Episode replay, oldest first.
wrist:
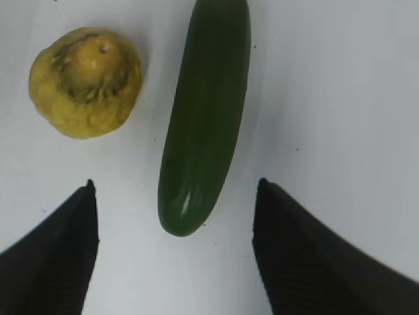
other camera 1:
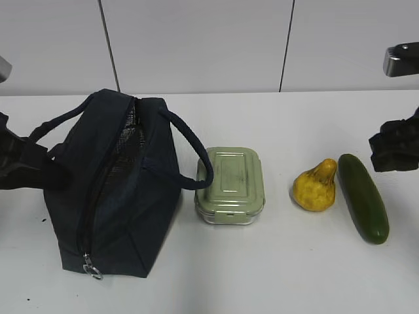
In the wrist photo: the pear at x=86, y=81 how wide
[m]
0.072
